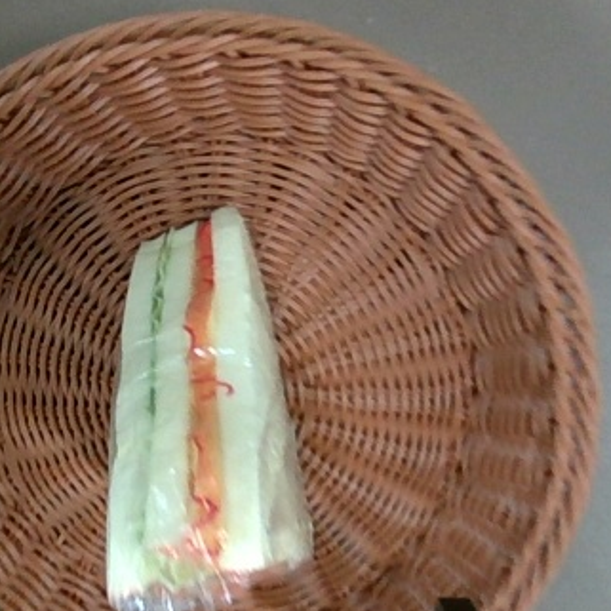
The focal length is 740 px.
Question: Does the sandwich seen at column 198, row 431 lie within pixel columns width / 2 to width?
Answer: No

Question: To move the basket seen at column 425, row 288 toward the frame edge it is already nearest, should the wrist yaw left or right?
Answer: Left

